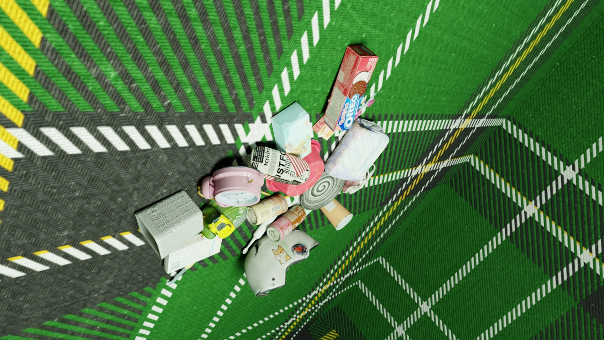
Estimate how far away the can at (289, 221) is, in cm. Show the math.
Endpoints: (269, 237), (303, 208)
Real size ≈ 14.3 cm
Size in the image = √((303 - 269)² + (237 - 208)²) = 45 px
Focal length ≈ 430 px
Distance from the camera = focal length · real size / size in the image = 430 · 14.3 / 45 = 136.6 cm
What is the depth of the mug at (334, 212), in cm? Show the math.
Endpoints: (328, 203), (346, 225)
Real size ≈ 10.0 cm
Size in the image = √((346 - 328)² + (225 - 203)²) = 28 px
Distance from the camera = focal length · real size / size in the image = 430 · 10.0 / 28 = 153.6 cm
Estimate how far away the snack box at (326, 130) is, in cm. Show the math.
Endpoints: (316, 134), (365, 97)
Real size ≈ 16.2 cm
Size in the image = √((365 - 316)² + (134 - 97)²) = 61 px
Distance from the camera = focal length · real size / size in the image = 430 · 16.2 / 61 = 114.2 cm
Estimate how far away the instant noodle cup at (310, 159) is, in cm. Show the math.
Endpoints: (268, 189), (320, 144)
Real size ≈ 19.1 cm
Size in the image = √((320 - 268)² + (189 - 144)²) = 69 px
Distance from the camera = focal length · real size / size in the image = 430 · 19.1 / 69 = 119.0 cm
